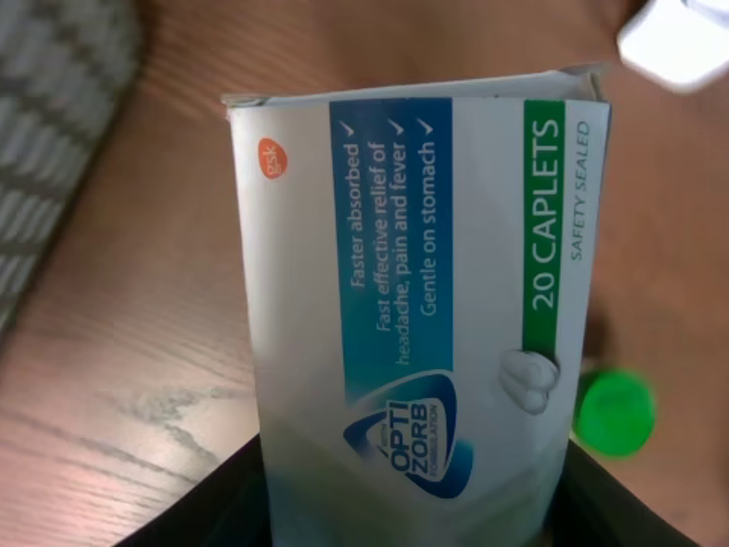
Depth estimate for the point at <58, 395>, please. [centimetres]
37.1 centimetres

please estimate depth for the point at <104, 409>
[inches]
14.8 inches

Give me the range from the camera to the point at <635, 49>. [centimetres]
41.8 centimetres

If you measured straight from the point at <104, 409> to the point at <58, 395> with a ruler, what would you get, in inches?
1.2 inches

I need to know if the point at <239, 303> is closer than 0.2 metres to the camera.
no

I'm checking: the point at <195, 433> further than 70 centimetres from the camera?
no

